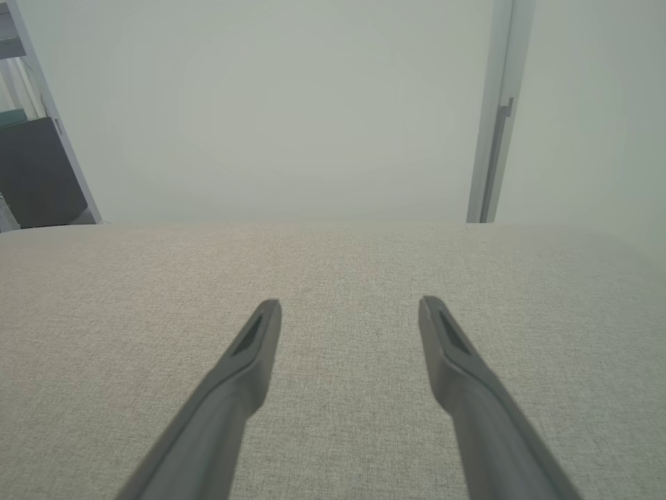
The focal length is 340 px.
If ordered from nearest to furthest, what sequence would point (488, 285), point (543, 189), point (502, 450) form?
point (502, 450), point (488, 285), point (543, 189)

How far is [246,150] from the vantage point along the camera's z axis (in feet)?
2.683

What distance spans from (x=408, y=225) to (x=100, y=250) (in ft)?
1.394

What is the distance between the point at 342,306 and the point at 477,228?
0.877 ft

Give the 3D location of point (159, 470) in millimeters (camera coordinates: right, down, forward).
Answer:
(-29, 37, 54)

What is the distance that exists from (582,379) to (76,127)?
1.089 metres

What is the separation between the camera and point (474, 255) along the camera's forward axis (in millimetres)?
400

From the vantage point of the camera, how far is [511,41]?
64.2 centimetres

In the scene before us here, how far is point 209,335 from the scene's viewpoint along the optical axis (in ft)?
0.954

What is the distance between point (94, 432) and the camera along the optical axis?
0.222m

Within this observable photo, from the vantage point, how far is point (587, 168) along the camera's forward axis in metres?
0.713

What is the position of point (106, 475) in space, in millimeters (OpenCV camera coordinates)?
(-139, 138, 199)

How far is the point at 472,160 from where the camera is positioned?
747 mm

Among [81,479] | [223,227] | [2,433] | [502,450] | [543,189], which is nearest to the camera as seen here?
[502,450]

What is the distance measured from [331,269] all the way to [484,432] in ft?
1.039

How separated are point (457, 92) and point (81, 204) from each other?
199.2cm

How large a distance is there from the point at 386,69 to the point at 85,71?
26.06 inches

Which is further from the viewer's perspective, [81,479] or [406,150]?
[406,150]

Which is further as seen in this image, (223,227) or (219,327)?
(223,227)

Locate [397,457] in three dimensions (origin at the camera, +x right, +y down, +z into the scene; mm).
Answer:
(39, 125, 195)

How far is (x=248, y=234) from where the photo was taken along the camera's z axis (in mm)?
493

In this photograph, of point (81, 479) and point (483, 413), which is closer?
point (483, 413)

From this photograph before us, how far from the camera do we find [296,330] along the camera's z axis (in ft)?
0.946
